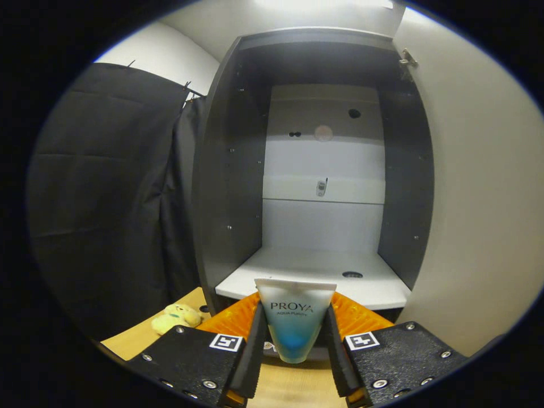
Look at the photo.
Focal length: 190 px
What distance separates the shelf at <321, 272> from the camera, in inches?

About 13.8 in.

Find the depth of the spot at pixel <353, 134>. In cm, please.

About 45.4 cm.

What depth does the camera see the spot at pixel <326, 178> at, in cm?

About 46.8 cm.

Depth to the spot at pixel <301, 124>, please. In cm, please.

About 49.0 cm.

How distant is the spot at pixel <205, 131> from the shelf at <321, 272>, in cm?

About 36.5 cm.

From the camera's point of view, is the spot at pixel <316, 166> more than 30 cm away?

Yes.

